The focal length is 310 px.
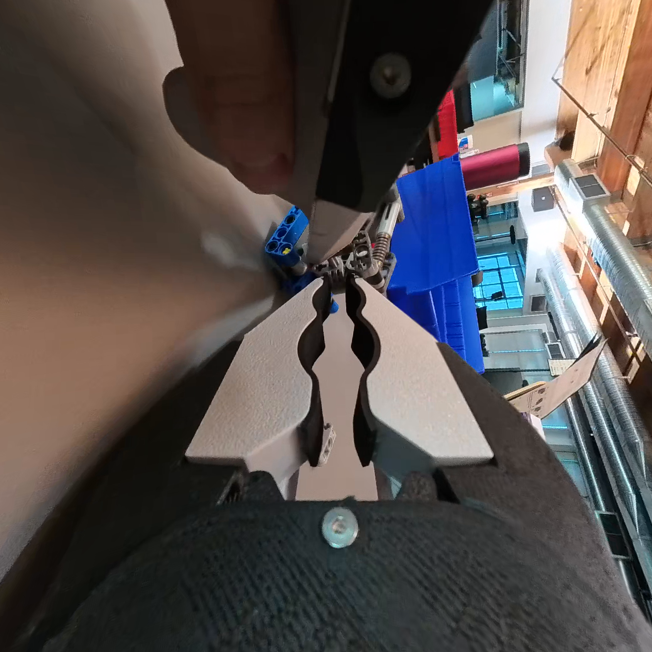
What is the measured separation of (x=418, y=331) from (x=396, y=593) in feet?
0.221

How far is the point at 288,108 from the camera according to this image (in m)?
0.062

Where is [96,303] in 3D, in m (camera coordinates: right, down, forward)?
(-0.056, -0.006, 0.078)

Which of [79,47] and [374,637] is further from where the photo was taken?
[79,47]

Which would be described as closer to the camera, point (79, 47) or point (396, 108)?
point (396, 108)

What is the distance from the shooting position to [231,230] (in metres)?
0.125

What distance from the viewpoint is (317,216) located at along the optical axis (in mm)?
85

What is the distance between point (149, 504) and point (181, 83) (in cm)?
8.8

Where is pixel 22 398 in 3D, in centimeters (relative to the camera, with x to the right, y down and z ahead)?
(-6.0, 1.4, 6.5)

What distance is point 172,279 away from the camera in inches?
3.88

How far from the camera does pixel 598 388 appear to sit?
4.814m

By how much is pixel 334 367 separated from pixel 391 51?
0.181 meters

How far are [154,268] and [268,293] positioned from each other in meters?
0.057

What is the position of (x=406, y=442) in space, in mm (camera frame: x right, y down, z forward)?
(17, 24, 67)

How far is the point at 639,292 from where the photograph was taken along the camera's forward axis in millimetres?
3287

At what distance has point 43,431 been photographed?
6.8 cm

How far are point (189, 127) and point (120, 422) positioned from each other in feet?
0.253

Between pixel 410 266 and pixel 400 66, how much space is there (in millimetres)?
345

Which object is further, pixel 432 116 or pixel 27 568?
pixel 27 568

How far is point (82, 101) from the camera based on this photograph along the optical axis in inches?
3.05

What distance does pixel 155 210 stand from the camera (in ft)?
0.311
